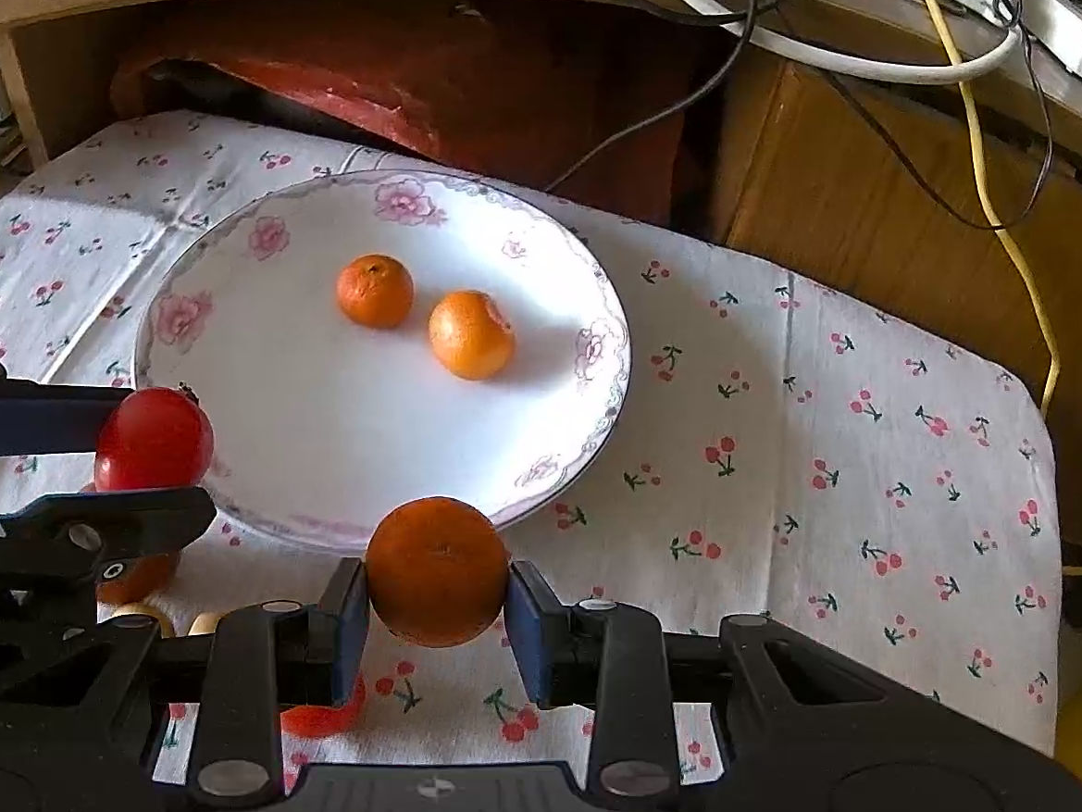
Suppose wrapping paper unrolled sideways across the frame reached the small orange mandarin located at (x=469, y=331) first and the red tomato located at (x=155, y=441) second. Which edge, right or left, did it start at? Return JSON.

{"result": "right"}

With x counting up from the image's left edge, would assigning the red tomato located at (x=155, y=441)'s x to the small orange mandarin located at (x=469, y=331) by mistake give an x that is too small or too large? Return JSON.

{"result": "too small"}

